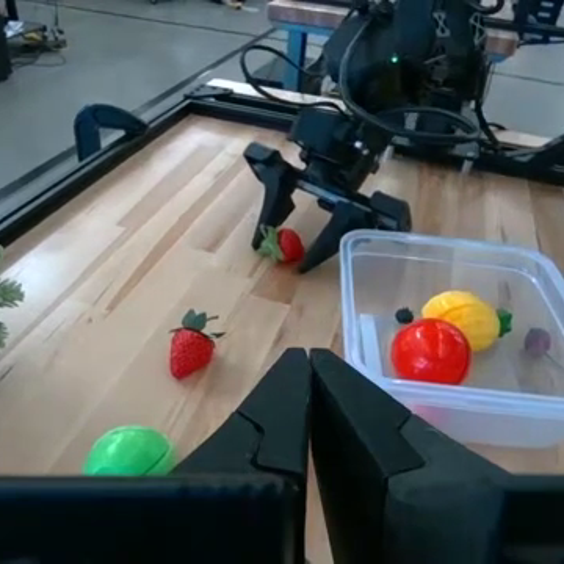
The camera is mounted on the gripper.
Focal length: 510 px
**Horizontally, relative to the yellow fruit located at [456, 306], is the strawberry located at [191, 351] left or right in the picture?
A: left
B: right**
A

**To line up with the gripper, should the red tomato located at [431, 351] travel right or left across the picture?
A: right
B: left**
B

